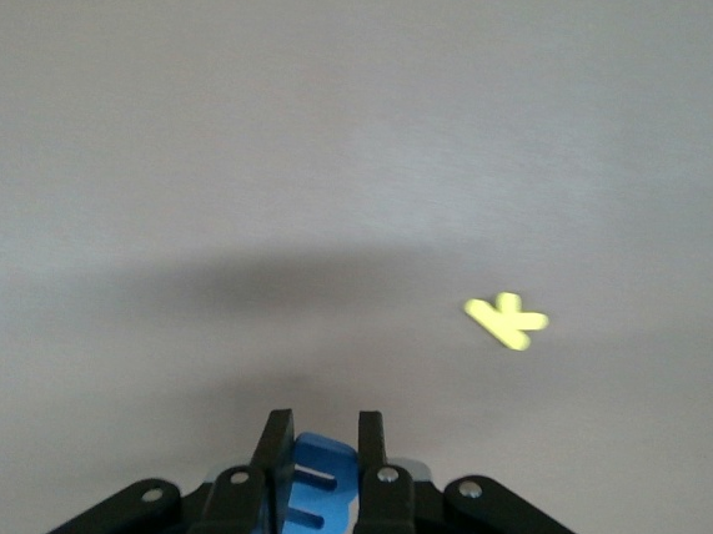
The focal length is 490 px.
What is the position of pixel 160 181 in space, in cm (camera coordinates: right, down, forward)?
(-9.8, -4.3, 24.1)

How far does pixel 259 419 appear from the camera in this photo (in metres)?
0.25

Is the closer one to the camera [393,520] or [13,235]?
[393,520]

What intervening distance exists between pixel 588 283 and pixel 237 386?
0.18m

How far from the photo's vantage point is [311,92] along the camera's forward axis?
236mm

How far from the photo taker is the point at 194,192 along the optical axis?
0.24 metres

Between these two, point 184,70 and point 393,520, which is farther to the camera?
point 184,70

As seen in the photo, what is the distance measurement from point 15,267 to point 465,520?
0.816 ft

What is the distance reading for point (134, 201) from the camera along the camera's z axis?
0.24 meters

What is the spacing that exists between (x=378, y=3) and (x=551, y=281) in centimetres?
16.1

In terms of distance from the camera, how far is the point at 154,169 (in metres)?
0.24

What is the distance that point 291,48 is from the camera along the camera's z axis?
235 mm

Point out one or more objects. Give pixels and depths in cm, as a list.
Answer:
- blue letter (319,482): 15.4 cm

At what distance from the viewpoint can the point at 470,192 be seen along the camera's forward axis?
0.24 metres

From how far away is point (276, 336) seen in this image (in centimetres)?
24.5

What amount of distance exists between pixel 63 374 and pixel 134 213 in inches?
3.60

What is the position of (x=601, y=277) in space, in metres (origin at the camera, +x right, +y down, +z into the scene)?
(0.122, 0.005, 0.239)
